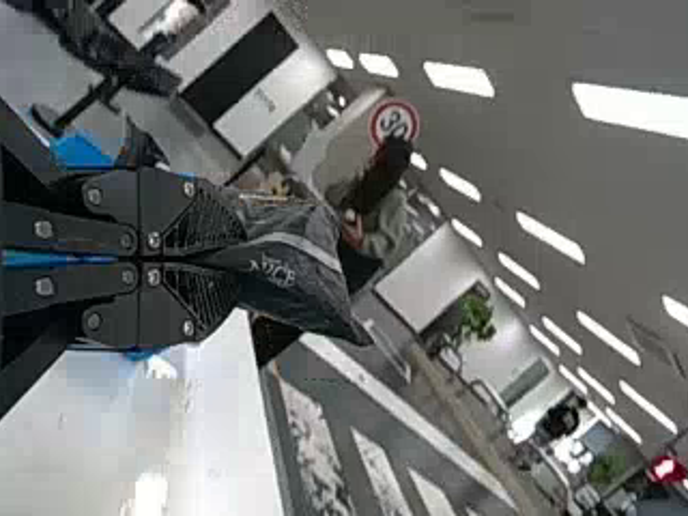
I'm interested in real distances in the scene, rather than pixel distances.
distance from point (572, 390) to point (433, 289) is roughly 3.6 m
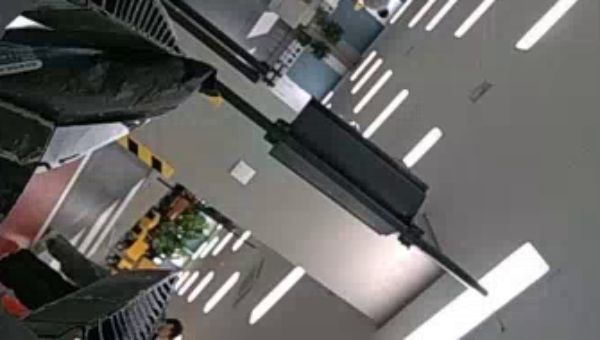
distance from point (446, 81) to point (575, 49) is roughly 2.0 m
